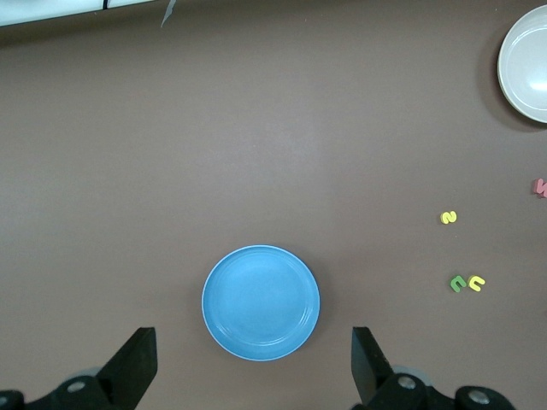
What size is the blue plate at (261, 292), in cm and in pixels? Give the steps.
Physical span ≈ 19.8 cm
Edges: (202, 303), (319, 303)
Span in the image = 319 - 202 = 117 px
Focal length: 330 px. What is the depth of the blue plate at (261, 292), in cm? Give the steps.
Depth = focal length × physical span / span in the image = 330 × 19.8 / 117 = 55.8 cm
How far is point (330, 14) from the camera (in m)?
0.56
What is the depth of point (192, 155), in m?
0.57
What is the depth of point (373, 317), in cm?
58.0
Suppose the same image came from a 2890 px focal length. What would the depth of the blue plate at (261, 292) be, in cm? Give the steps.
Depth = focal length × physical span / span in the image = 2890 × 19.8 / 117 = 489.1 cm
